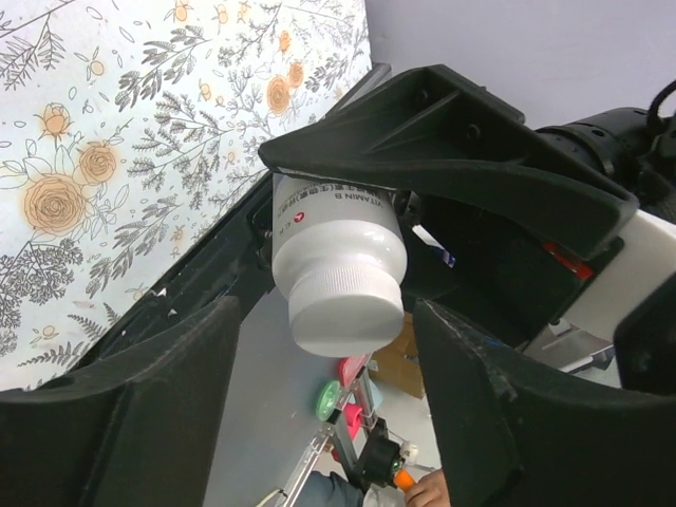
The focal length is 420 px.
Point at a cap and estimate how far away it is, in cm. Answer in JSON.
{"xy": [345, 308], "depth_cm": 13.0}
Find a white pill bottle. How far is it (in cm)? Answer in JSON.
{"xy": [339, 250], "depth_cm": 13.6}
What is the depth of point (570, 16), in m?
0.505
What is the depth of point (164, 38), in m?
0.319
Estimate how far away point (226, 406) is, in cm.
50.6
